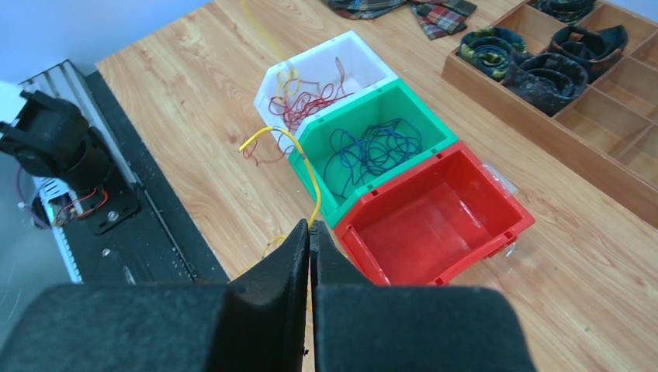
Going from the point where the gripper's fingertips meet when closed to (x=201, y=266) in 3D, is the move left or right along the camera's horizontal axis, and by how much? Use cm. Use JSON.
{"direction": "left", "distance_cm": 15.7}

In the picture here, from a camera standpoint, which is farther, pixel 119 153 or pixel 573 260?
pixel 119 153

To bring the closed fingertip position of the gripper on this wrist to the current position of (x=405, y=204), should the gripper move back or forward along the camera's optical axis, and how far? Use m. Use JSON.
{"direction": "forward", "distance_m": 0.286}

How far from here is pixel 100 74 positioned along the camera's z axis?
2.121ft

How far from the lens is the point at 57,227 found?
0.47m

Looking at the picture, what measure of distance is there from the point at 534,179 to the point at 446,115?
0.15 meters

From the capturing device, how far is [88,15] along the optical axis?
0.62 m

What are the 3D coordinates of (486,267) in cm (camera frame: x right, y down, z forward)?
(19.2, 10.0, 39.8)

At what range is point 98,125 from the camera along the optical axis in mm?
569

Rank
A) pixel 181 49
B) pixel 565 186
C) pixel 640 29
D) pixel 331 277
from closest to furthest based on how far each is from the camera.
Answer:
pixel 331 277
pixel 565 186
pixel 640 29
pixel 181 49

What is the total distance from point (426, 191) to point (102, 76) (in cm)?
64.5

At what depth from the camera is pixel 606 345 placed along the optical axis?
0.35m

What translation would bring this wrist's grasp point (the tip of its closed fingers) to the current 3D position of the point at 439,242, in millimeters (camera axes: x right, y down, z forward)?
(147, 54, 265)

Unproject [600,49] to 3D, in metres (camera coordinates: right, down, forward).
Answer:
(0.392, -0.193, 0.473)

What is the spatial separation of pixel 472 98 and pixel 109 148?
0.59 metres

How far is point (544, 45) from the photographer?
21.32 inches

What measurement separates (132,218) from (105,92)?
298mm

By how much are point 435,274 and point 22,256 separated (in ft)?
1.83

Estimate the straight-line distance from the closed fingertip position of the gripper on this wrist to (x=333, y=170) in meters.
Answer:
0.33

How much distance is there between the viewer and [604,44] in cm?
46.5

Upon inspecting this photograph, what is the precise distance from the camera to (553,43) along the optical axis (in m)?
0.46

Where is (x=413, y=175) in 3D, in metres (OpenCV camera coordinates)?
(0.099, -0.010, 0.376)

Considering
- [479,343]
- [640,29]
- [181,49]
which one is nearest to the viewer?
[479,343]

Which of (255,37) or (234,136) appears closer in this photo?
(234,136)

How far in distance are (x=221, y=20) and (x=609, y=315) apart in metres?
0.77

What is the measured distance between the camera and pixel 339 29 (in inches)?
24.36
